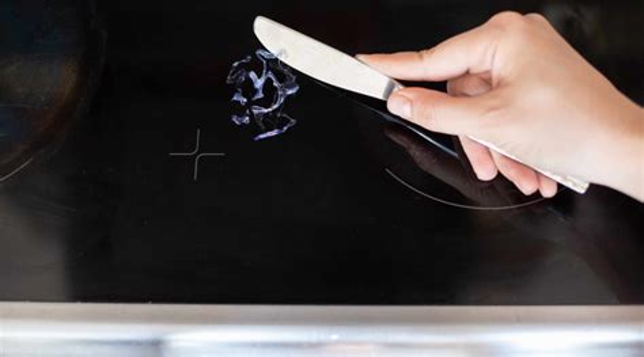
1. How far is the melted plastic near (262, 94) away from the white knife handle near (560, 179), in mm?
176 mm.
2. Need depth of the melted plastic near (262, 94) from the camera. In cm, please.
67.2 cm.
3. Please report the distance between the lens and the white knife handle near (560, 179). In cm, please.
64.0 cm.
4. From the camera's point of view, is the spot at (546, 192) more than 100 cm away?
No.
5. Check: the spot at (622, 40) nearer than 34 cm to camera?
No.
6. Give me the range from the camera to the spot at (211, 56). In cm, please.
69.0 cm.
